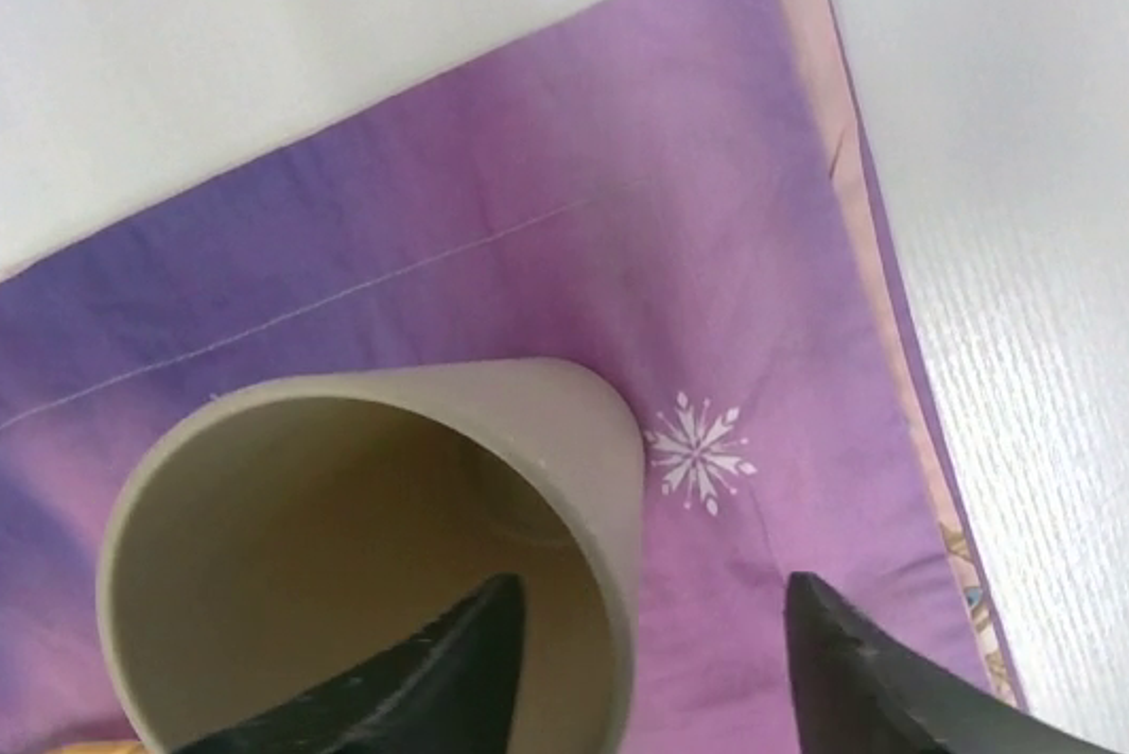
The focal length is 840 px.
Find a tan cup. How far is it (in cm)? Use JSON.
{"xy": [313, 517], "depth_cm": 17.9}
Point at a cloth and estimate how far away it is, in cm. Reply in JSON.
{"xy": [603, 194], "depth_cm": 22.9}
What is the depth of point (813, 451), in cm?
24.1
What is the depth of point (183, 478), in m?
0.13
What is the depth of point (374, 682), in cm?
9.4
